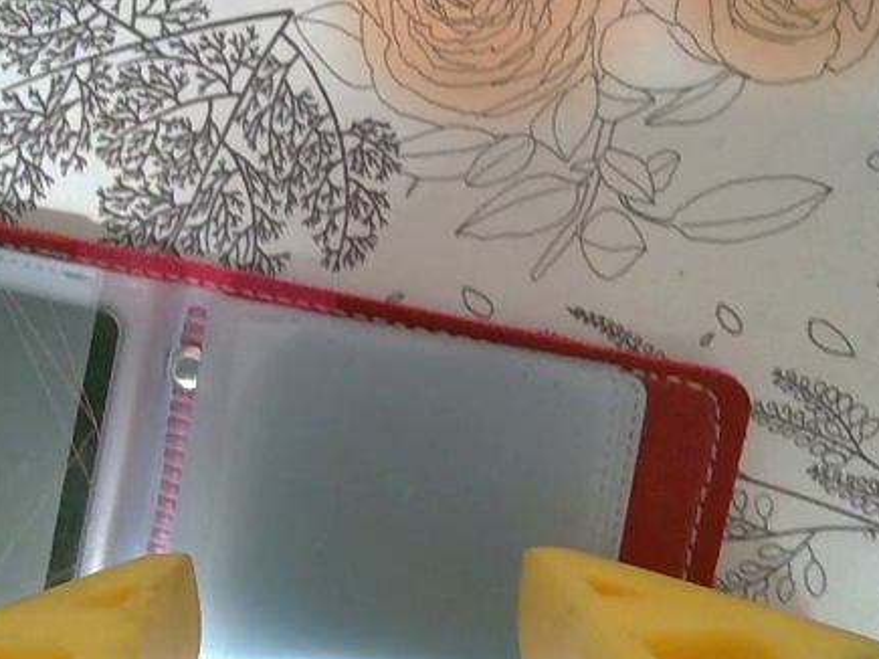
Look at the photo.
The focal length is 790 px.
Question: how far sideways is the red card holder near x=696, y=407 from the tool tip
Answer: right by 0.047 meters

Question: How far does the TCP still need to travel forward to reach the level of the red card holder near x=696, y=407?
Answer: 0.021 meters

